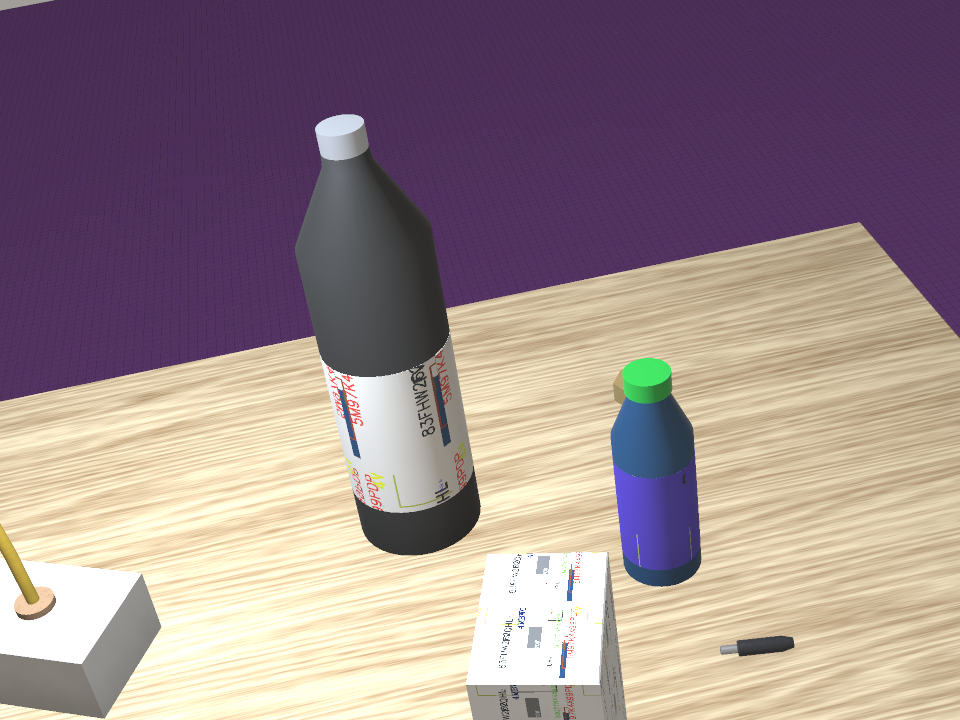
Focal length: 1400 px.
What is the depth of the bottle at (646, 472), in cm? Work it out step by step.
Actual size ≈ 5.2 cm
Edge pixels: (614, 476), (695, 468)
Size in pixels = sqrt((695 - 614)^2 + (476 - 468)^2) = 81 px
Distance from the camera = focal length * actual size / size in pixels = 1400 * 5.2 / 81 = 89.9 cm
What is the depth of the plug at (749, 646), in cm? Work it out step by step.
Actual size ≈ 4.5 cm
Edge pixels: (720, 650), (793, 642)
Size in pixels = sqrt((793 - 720)^2 + (650 - 642)^2) = 73 px
Distance from the camera = focal length * actual size / size in pixels = 1400 * 4.5 / 73 = 86.3 cm
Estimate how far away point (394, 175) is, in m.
3.563
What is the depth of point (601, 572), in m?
0.722
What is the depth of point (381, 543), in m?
0.989
